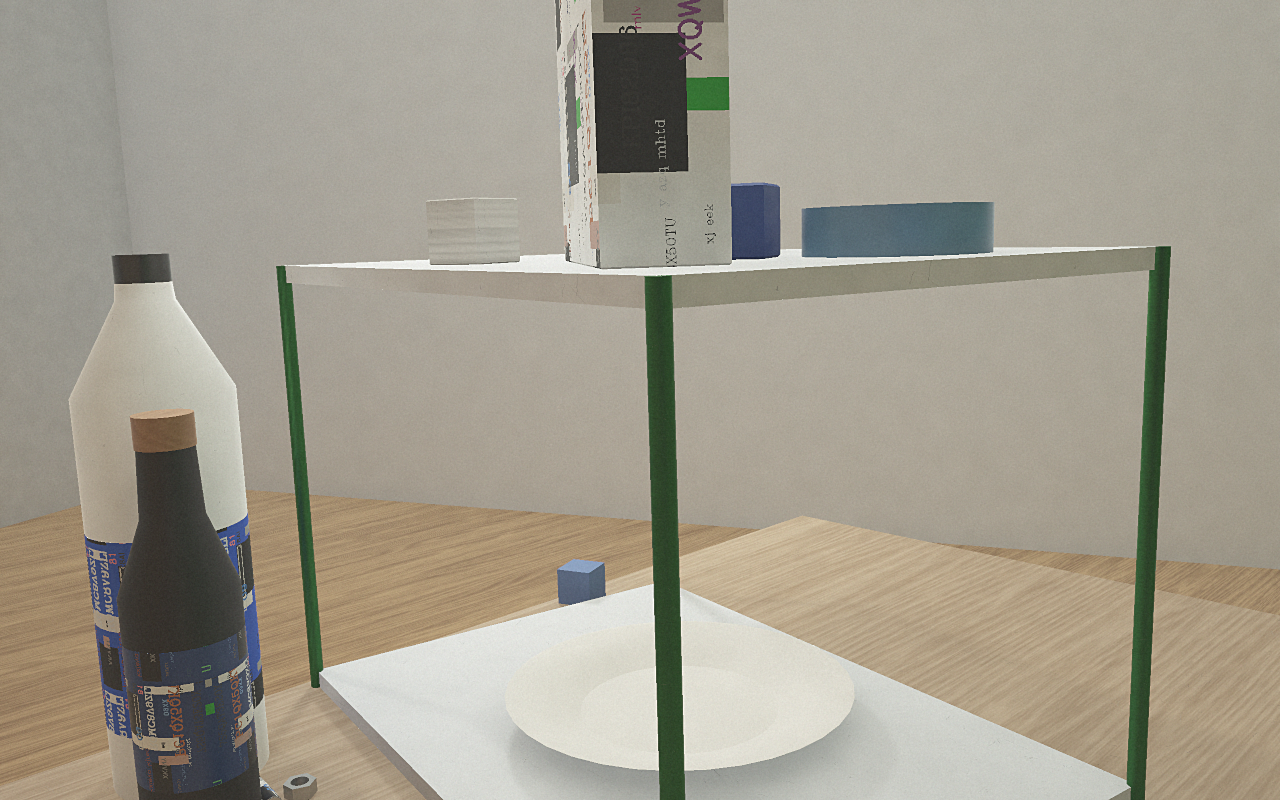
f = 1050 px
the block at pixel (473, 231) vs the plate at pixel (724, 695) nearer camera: the block
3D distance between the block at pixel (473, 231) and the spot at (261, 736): 33.4 centimeters
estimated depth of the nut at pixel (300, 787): 60.0 centimeters
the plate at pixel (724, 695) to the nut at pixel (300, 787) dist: 26.4 centimeters
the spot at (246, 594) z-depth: 62.4 centimeters
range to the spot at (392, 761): 64.1 centimeters
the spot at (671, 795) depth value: 38.0 centimeters
